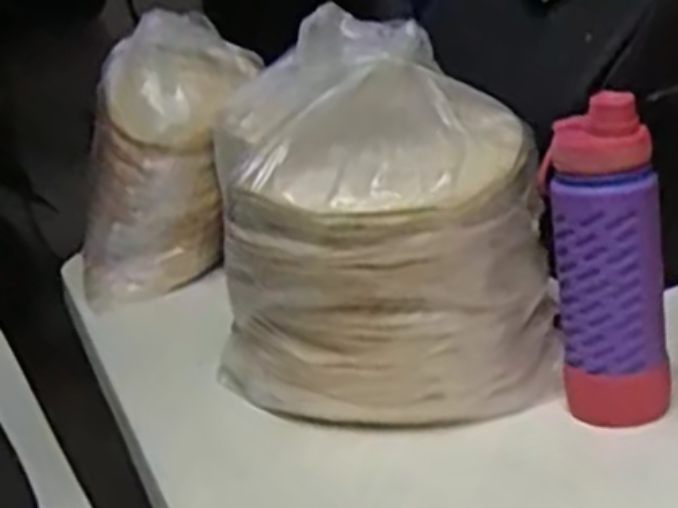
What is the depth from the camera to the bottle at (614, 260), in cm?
74.5
